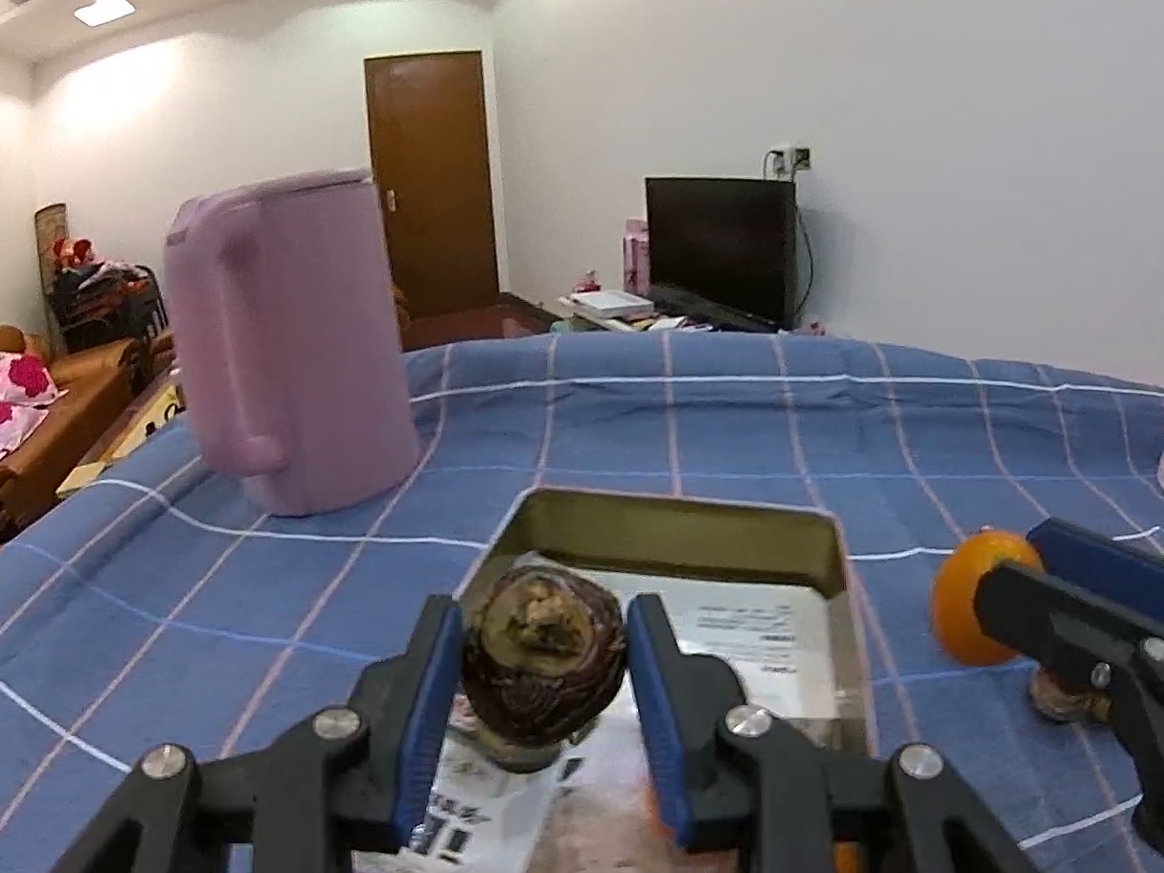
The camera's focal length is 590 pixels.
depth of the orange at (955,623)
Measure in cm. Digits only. 11.6
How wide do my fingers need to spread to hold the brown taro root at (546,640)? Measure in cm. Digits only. 3.3
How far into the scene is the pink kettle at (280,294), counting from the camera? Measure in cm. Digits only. 30.3
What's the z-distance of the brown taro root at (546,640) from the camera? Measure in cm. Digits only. 11.1
